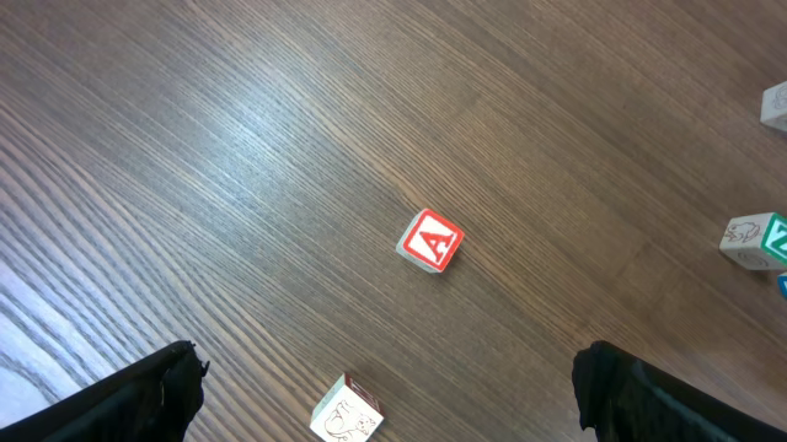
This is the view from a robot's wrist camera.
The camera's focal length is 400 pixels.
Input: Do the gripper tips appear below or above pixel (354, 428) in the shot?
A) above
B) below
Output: A)
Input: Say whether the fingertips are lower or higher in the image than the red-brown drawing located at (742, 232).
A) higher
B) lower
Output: B)
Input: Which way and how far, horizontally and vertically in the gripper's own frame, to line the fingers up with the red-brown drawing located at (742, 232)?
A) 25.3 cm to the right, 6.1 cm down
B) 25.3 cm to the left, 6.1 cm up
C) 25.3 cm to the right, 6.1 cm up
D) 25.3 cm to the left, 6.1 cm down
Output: A)
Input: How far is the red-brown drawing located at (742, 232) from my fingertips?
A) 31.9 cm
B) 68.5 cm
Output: A)
